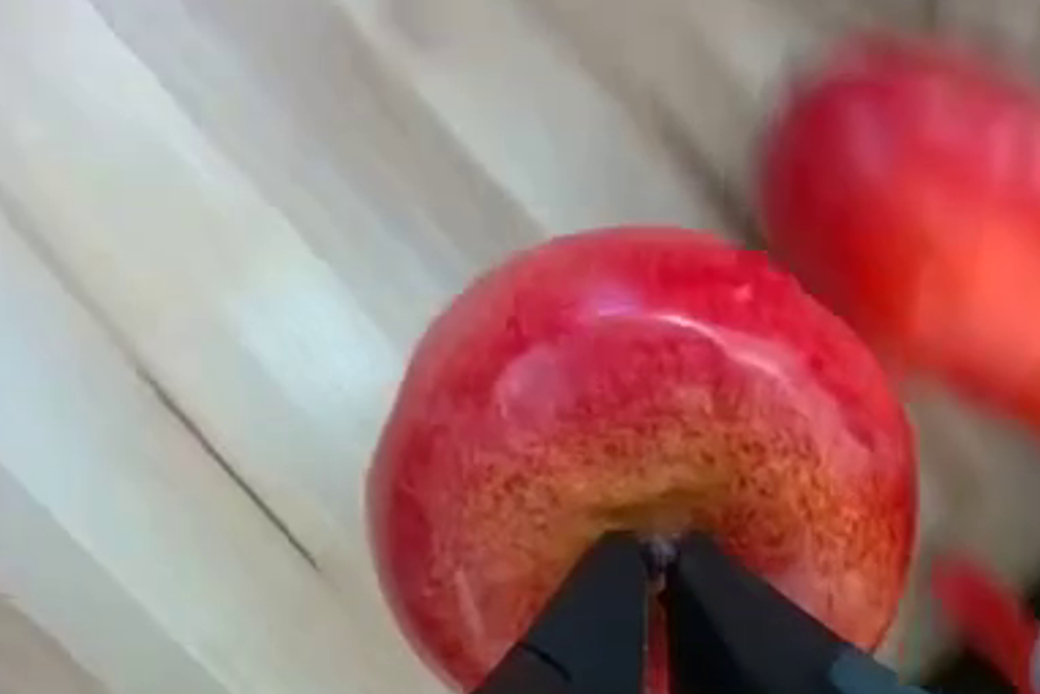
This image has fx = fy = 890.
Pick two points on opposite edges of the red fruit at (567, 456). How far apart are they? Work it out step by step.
Actual size ≈ 7.2 cm
Edges: (369, 475), (908, 424)
Apparent size = √((908 - 369)² + (475 - 424)²) = 541 px
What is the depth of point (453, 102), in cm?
22.2
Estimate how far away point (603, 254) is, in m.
0.112
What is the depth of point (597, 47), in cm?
22.2
